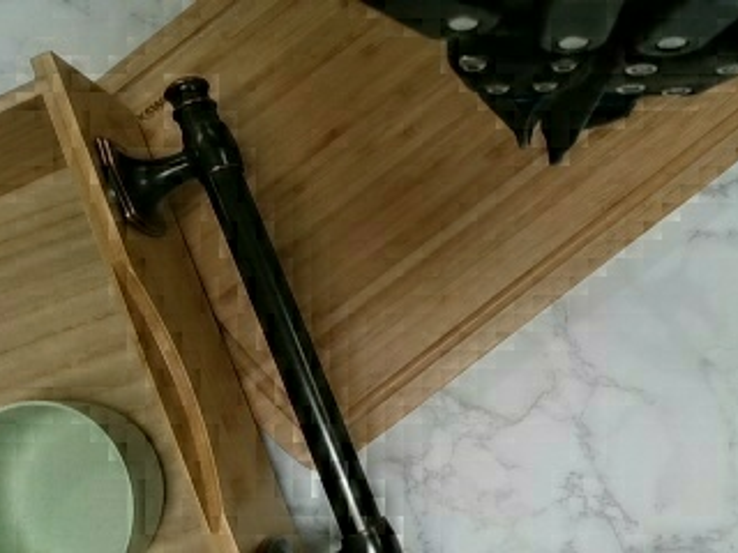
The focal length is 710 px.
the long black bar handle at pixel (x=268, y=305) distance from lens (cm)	37
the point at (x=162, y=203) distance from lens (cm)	44
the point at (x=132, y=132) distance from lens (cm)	46
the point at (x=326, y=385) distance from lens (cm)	37
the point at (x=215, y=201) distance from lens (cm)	38
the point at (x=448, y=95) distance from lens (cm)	45
